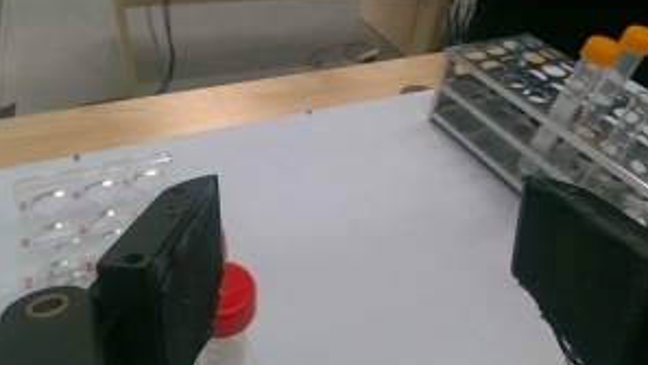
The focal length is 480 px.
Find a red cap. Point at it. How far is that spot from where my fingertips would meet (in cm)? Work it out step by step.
Where the fingertips would meet: pixel (362, 209), depth ~ 11.2 cm
Red cap: pixel (238, 287), depth ~ 13.9 cm
Forward = object depth - fingertip depth = 13.9 - 11.2 = 2.7 cm
Right of the fingertips ~ -3.4 cm
Down from the fingertips ~ 2.3 cm
Straight-line distance = sqrt(forward**2 + right**2 + down**2) = sqrt(2.7**2 + (-3.4)**2 + 2.3**2) = 4.9 cm
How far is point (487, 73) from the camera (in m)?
0.377
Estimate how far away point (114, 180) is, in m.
0.247
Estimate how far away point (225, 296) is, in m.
0.137
